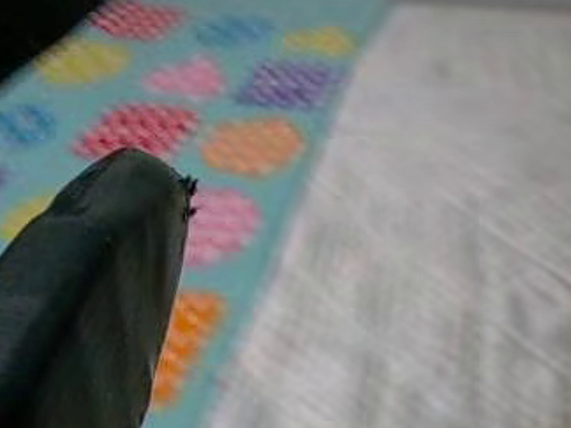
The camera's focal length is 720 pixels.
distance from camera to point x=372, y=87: 99 centimetres
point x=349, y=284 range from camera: 67 centimetres
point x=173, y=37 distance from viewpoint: 115 centimetres
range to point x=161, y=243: 9 centimetres
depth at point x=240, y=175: 83 centimetres
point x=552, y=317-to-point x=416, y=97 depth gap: 35 centimetres
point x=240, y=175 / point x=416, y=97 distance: 29 centimetres
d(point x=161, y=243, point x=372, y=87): 92 centimetres
